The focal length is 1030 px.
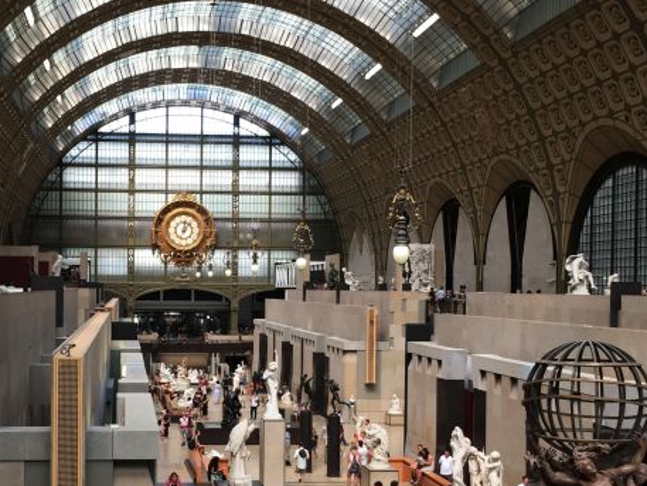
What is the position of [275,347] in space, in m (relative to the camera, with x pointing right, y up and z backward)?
(-2.26, -4.92, -48.10)

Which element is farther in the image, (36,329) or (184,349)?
(184,349)

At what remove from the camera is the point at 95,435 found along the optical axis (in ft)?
36.0

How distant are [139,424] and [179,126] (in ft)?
202

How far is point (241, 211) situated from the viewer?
7123 centimetres

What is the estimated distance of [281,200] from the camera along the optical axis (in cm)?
7244

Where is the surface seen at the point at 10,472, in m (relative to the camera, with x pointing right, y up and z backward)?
(-3.45, -2.53, -10.97)

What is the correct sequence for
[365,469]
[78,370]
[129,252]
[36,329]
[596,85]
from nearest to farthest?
[78,370], [36,329], [365,469], [596,85], [129,252]

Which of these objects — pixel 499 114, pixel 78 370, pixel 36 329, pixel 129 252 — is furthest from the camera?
pixel 129 252

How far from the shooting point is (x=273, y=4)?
4815 centimetres

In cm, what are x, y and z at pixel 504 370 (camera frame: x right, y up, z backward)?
(388, -276, -2252)

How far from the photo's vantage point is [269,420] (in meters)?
22.7

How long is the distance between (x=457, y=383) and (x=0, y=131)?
2968 cm

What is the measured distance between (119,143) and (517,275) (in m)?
34.6

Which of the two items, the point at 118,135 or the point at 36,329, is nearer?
the point at 36,329

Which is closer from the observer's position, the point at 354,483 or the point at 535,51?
the point at 354,483

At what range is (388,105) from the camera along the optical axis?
53.5m

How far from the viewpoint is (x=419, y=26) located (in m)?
44.2

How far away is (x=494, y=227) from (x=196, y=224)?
49.5ft

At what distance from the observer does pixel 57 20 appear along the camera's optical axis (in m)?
44.7

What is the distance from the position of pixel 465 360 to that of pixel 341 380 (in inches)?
311

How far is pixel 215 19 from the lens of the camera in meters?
54.3

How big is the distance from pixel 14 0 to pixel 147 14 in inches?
744
